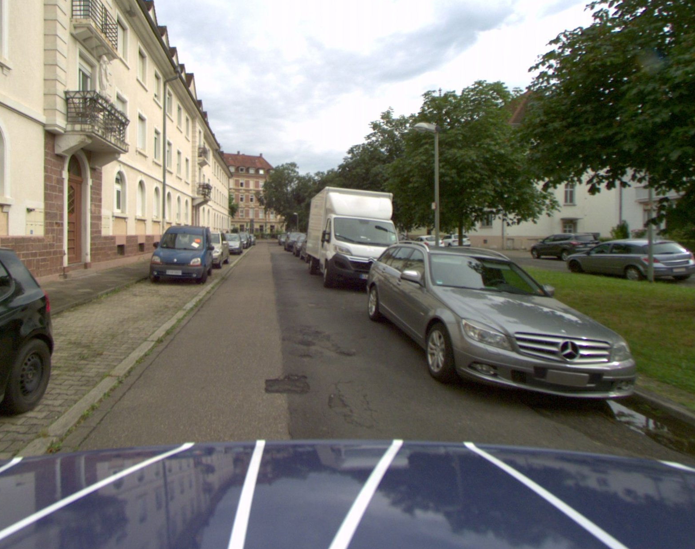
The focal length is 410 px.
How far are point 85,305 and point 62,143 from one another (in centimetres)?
476

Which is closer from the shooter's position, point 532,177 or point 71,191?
point 532,177

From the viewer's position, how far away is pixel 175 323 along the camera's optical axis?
722 cm

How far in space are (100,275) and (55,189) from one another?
3.66 m

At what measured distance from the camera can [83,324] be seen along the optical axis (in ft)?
21.7

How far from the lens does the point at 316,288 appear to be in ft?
39.4

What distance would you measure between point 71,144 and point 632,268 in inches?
727

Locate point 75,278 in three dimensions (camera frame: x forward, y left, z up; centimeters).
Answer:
(1032, 778, -19)

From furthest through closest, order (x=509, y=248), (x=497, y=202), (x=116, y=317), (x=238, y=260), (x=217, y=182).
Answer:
(x=217, y=182)
(x=509, y=248)
(x=238, y=260)
(x=497, y=202)
(x=116, y=317)

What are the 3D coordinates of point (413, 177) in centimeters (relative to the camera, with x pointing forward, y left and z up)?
(1587, -229, 367)

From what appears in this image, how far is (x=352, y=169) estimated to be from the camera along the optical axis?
24.5m

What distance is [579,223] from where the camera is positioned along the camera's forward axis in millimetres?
42335

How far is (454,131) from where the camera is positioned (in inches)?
647

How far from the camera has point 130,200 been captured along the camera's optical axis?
15067 millimetres

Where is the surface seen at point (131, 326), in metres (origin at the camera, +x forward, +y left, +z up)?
(6.75, 3.90, -0.96)

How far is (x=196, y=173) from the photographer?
1118 inches

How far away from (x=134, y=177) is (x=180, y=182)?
909cm

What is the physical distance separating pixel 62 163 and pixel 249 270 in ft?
28.7

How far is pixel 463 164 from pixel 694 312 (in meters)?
7.57

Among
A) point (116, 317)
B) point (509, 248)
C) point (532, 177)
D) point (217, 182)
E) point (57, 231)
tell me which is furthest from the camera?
point (217, 182)

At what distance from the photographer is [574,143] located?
7772 millimetres

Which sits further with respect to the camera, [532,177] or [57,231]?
[57,231]

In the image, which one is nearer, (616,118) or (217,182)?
(616,118)
